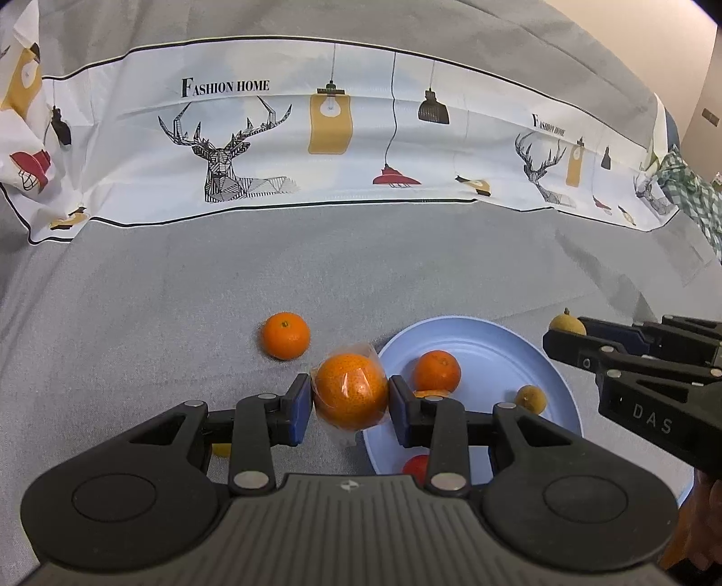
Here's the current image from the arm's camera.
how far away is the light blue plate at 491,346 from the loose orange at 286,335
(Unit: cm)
Best guess: 18.9cm.
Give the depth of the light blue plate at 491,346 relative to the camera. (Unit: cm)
The depth is 29.8cm.
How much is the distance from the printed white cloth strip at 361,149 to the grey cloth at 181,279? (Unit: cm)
It's about 33.2cm.
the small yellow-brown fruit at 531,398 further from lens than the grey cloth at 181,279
no
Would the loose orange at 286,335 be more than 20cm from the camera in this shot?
yes
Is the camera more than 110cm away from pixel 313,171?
no
